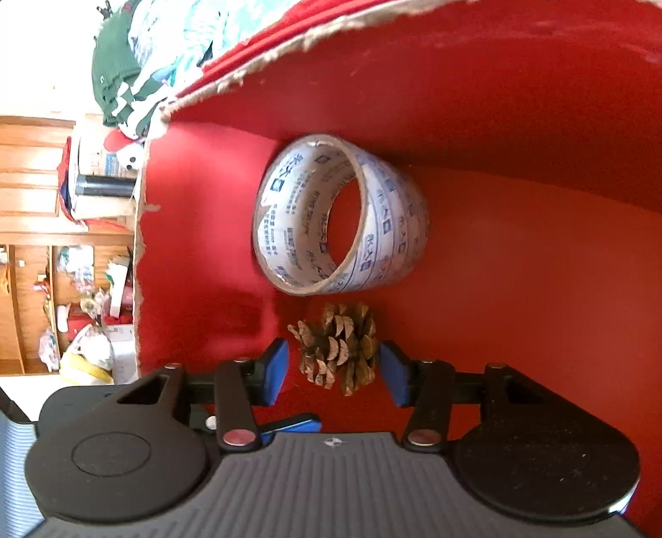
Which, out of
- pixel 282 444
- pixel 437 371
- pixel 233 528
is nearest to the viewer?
pixel 233 528

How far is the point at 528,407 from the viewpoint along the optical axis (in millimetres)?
59

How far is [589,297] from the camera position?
9.5 centimetres

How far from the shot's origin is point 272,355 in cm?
10.5

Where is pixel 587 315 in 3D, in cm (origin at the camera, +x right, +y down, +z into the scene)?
(10.4, 1.9, 9.5)

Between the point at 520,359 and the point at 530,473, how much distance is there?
0.297ft

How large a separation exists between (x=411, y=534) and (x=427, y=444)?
0.02 meters

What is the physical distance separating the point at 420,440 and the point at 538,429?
0.089 feet

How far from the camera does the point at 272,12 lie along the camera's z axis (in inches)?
9.07

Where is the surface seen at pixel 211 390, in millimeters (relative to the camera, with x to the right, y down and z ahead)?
(-35, 36, 83)

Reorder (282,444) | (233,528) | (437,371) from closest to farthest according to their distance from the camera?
(233,528) → (282,444) → (437,371)

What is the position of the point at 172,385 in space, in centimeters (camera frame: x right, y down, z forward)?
(-4.3, 3.1, 7.4)

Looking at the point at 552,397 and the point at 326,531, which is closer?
the point at 326,531

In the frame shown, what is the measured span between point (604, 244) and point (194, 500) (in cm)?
15.0

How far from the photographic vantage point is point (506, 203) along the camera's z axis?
0.394 feet

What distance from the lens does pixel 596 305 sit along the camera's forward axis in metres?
0.09

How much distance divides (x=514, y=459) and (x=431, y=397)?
2.9 cm

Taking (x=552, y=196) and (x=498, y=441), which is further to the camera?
(x=552, y=196)

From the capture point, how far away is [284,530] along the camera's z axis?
34 mm

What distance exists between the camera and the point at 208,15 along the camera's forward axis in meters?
0.32

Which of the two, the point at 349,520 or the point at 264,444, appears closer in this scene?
the point at 349,520

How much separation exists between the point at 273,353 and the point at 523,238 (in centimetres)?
11.1

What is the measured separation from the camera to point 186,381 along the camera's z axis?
0.08 m
